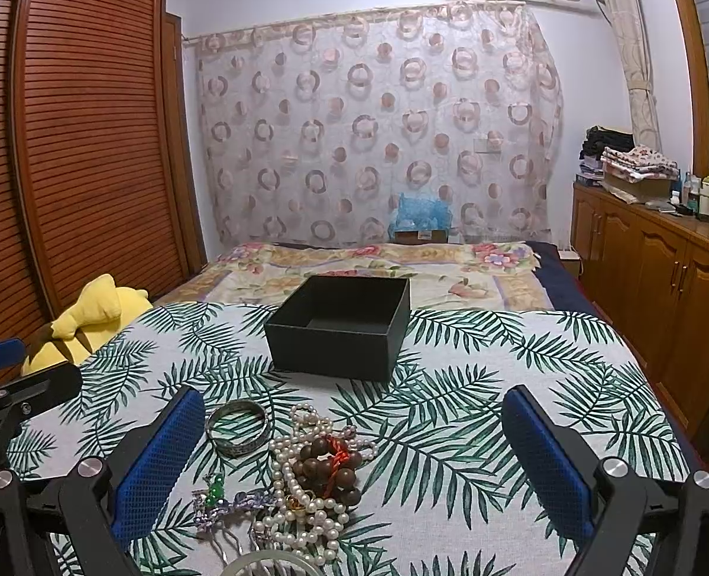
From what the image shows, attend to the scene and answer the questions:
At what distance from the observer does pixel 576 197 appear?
1927mm

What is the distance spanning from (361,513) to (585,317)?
371mm

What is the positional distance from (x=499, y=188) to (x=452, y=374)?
1976mm

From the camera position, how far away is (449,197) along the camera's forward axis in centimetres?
213.3

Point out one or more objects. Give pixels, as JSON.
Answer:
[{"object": "silver bangle", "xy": [237, 429]}, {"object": "brown bead bracelet", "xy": [334, 467]}, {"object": "open black box", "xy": [338, 324]}]

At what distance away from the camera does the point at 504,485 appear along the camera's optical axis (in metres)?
0.222

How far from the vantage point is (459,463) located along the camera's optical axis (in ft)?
0.815

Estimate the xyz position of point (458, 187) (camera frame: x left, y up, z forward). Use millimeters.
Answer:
(-632, 613, 2098)

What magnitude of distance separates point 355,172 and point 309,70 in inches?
28.60

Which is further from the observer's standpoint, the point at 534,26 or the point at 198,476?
the point at 534,26

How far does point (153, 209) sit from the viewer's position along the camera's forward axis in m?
1.262

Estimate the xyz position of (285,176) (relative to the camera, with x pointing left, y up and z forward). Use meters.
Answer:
(0.439, 0.714, 2.235)

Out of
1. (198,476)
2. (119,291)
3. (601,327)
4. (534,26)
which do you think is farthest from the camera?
(534,26)

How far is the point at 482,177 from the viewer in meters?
2.039

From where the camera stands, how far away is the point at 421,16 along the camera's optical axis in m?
1.712

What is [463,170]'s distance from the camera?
2.056 metres

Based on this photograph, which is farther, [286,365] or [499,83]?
[499,83]

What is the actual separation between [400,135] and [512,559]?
217.6 cm
